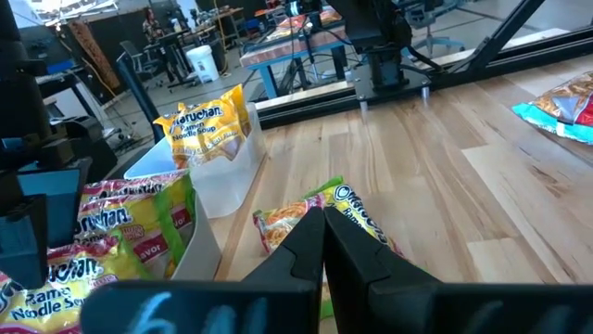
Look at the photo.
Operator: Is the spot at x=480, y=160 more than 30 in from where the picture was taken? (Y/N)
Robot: N
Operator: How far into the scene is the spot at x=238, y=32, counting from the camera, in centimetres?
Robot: 506.5 cm
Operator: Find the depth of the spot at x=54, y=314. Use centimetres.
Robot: 21.0 cm
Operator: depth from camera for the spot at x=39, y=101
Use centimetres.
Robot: 19.1 cm
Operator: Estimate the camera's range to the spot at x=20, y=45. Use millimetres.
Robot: 180 mm
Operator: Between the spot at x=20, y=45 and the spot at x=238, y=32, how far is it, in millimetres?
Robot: 5439 mm
